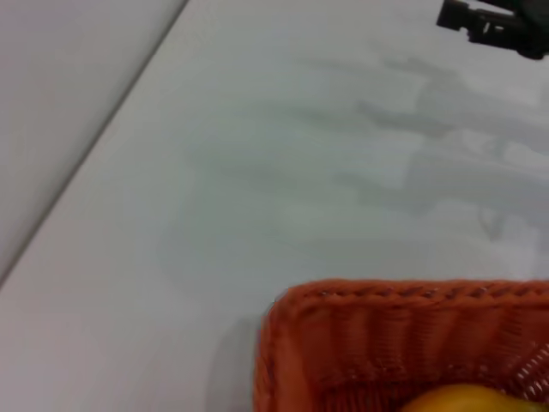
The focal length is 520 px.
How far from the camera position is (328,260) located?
38.4cm

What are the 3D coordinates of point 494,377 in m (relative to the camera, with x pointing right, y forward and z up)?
(0.143, 0.335, -0.107)

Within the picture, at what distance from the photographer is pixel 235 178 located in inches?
16.87

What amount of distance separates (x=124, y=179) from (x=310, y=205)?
6.05 inches

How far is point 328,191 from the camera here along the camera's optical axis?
41.8cm

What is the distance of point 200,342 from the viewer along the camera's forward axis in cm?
35.8

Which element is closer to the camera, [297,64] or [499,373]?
[499,373]

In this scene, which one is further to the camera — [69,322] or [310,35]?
[310,35]

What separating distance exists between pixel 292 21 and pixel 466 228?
0.277 metres

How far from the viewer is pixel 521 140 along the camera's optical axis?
44.1cm

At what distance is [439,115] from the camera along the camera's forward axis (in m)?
0.459

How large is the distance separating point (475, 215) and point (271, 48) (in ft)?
0.815

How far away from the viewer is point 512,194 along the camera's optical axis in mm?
411

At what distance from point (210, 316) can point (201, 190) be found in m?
0.107

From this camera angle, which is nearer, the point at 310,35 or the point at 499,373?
the point at 499,373

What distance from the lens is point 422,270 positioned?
0.376 m

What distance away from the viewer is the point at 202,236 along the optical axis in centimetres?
40.0

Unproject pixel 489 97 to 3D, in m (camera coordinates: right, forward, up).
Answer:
(0.196, 0.469, 0.099)

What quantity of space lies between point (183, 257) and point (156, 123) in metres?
0.137

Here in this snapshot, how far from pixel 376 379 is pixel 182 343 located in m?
0.130

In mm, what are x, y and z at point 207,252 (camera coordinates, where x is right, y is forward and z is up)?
(-46, 393, -34)
